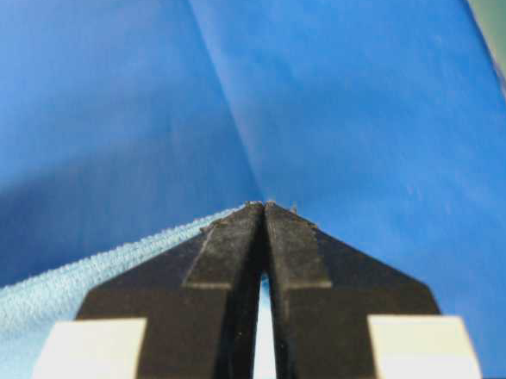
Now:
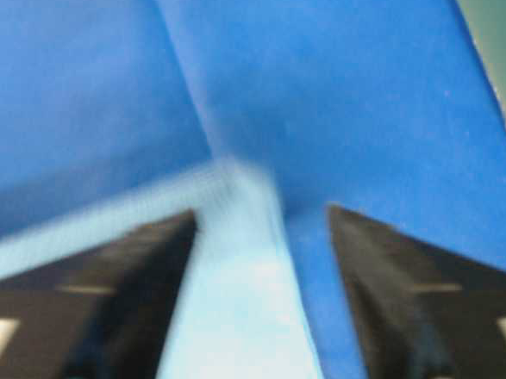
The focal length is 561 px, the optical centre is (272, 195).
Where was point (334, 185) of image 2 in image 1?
[338, 127]
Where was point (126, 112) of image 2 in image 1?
[143, 65]
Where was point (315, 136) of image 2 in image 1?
[319, 83]
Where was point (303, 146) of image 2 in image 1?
[308, 92]
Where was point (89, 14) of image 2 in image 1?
out of view
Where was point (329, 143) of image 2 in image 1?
[332, 89]
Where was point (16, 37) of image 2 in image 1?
[39, 0]
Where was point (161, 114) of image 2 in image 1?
[176, 67]
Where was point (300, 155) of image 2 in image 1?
[305, 100]
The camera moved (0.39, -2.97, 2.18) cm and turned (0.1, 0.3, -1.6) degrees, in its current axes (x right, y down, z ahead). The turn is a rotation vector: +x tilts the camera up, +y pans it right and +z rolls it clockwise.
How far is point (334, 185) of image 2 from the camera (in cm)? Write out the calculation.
Match in image 1: (338, 127)
Lens distortion: small
Without the rotation = (338, 127) rotated by (-0.1, -0.3, 1.6) degrees = (337, 130)
Shift in y = 130 - 185 = -55 px
Pixels from centre = 130 - 195 = -65 px
Depth = (focal length * move down - pixels from centre * move ahead) / shift = (561 * (-2.97) - (-65) * 2.18) / (-55) = (-1666.17 - (-141.7)) / (-55) = -1524.47 / (-55) = 27.7 cm
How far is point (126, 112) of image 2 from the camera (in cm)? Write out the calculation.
Match in image 1: (143, 65)
Lens distortion: small
Without the rotation = (143, 65) rotated by (-0.1, -0.3, 1.6) degrees = (144, 62)
Shift in y = 62 - 112 = -50 px
Pixels from centre = 62 - 195 = -133 px
Depth = (focal length * move down - pixels from centre * move ahead) / shift = (561 * (-2.97) - (-133) * 2.18) / (-50) = (-1666.17 - (-289.94)) / (-50) = -1376.23 / (-50) = 27.5 cm
